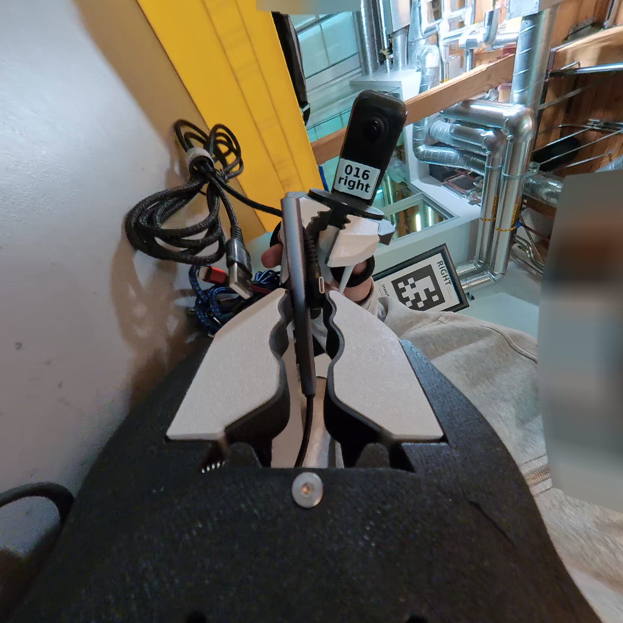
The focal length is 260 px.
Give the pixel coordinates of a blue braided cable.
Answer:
(207, 303)

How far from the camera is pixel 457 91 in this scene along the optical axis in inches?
93.26

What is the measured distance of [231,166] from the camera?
210 millimetres

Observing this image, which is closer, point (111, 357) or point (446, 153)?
point (111, 357)

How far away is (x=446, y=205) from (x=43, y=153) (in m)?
4.055

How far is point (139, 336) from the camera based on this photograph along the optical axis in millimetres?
103

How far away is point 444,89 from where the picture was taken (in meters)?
2.347

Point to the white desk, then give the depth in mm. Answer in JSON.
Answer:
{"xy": [67, 202], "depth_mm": 93}

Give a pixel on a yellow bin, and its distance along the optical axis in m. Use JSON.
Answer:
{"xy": [236, 101], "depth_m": 0.272}

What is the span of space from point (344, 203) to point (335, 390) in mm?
186

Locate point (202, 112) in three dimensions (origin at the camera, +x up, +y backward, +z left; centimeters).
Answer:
(21.2, -27.8, 11.6)

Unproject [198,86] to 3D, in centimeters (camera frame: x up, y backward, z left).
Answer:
(22.5, -26.2, 11.3)

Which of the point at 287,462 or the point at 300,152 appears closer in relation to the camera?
the point at 287,462

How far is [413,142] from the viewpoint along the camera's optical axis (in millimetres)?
3674

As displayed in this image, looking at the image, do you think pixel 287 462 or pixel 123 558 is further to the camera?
pixel 287 462

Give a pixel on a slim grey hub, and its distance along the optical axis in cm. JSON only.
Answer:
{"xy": [296, 256], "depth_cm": 12.5}

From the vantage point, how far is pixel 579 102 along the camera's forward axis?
7.987 feet

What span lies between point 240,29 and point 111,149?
205 mm

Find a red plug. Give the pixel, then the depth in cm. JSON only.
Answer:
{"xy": [215, 274], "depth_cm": 13.5}

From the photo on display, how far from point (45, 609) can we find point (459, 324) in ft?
1.509

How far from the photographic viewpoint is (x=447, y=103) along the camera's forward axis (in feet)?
7.935

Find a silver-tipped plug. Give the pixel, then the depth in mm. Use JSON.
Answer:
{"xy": [321, 283], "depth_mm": 133}

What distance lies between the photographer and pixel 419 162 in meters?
4.045
